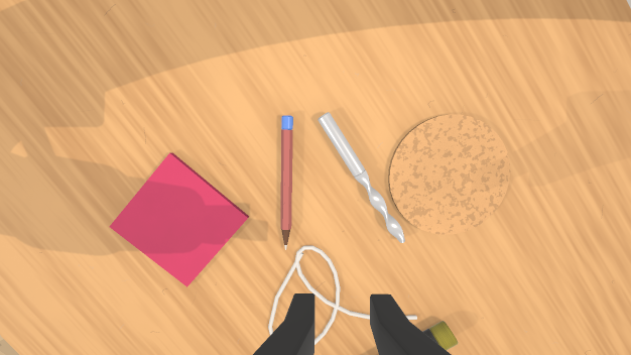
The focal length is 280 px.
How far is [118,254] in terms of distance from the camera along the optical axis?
0.718 feet

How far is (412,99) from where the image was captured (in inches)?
8.21

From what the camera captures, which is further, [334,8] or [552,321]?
[552,321]

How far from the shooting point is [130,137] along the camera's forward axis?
0.207m

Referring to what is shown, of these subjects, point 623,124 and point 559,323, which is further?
point 559,323

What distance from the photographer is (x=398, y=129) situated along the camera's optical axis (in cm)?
21.1

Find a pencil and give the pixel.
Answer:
[286, 176]

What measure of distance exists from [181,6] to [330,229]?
0.632 feet

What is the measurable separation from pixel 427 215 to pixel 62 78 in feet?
0.938

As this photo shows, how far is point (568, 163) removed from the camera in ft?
0.716

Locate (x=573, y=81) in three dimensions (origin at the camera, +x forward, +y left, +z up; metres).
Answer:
(0.210, -0.191, 0.071)

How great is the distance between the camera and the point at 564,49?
206 millimetres

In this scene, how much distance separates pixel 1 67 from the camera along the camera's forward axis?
0.198 meters

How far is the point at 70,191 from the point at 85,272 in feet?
0.216

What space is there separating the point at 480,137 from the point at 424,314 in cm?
14.8

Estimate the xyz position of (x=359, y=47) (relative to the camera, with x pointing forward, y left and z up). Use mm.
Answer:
(202, -32, 93)

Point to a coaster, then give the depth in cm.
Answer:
(449, 173), 21.3 cm

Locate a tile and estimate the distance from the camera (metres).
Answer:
(178, 220), 0.211 metres

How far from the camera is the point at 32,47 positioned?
0.197 metres
